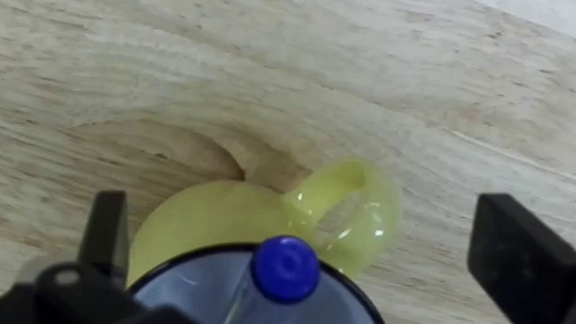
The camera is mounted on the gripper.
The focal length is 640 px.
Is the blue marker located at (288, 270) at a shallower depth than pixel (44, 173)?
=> Yep.
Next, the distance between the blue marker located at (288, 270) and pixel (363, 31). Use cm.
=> 13.0 centimetres.
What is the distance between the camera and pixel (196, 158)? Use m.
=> 0.272 metres.
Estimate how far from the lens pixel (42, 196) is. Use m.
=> 0.266 metres.
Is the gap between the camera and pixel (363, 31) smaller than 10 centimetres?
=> Nope.
